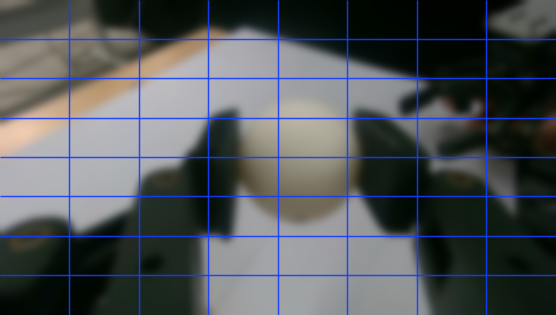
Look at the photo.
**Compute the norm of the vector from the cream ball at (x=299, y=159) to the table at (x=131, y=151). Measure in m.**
0.294

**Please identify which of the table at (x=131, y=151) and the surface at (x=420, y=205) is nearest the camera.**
surface at (x=420, y=205)

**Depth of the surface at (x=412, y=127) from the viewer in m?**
0.384

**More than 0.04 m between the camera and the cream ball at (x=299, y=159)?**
yes

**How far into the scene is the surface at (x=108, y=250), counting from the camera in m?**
0.069

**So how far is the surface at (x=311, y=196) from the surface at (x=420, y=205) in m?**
0.033

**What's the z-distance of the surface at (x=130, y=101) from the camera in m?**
0.400

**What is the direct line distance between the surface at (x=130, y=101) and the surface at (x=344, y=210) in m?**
0.325

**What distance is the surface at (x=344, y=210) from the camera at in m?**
0.285

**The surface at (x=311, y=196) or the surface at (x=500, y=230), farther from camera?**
surface at (x=311, y=196)

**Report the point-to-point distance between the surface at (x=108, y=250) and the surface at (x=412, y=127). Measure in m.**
0.391

